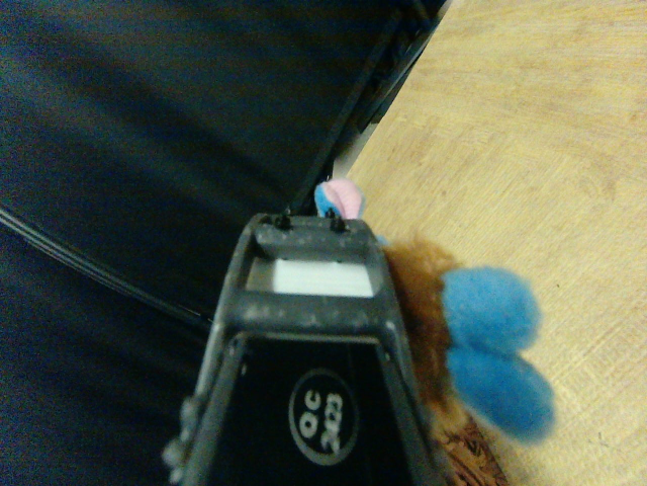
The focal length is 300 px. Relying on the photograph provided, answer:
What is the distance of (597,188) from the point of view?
212 millimetres

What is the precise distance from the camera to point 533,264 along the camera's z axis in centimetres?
23.0

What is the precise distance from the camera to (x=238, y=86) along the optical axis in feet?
1.98

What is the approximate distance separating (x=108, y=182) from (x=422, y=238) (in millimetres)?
586

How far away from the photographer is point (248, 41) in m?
0.58

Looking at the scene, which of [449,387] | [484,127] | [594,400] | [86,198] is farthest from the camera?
[86,198]

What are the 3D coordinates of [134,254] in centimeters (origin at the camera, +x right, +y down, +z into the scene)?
(-36.2, 6.1, 65.1)

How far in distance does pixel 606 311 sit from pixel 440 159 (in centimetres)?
26.9

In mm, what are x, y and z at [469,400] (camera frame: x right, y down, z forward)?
(134, 135, 228)

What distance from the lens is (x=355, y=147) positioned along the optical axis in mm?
726

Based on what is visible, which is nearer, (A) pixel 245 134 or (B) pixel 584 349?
(B) pixel 584 349

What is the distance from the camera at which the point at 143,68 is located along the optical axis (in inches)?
21.51

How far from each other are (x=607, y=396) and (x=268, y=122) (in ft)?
2.08

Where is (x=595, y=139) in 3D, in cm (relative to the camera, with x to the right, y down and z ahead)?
(24.4, -7.3, 22.9)

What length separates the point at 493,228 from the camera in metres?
0.28

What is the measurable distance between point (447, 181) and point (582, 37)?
0.633ft

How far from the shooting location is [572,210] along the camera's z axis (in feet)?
0.73

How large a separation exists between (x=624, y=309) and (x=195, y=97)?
25.95 inches

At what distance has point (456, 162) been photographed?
0.37m

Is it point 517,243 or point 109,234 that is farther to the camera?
point 109,234

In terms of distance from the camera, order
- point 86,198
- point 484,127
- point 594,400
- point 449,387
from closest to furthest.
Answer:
point 594,400
point 449,387
point 484,127
point 86,198

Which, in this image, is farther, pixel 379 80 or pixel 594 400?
pixel 379 80

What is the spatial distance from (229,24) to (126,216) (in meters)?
0.44
